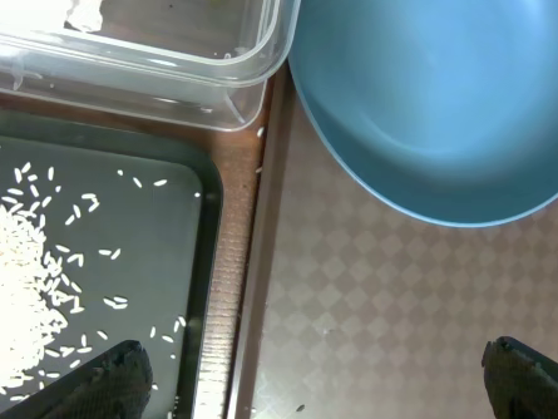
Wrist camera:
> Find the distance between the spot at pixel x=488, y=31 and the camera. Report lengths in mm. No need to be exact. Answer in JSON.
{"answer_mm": 254}
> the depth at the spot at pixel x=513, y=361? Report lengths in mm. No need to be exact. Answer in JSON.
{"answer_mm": 77}
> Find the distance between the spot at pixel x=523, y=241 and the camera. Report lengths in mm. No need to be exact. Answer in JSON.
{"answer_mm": 270}
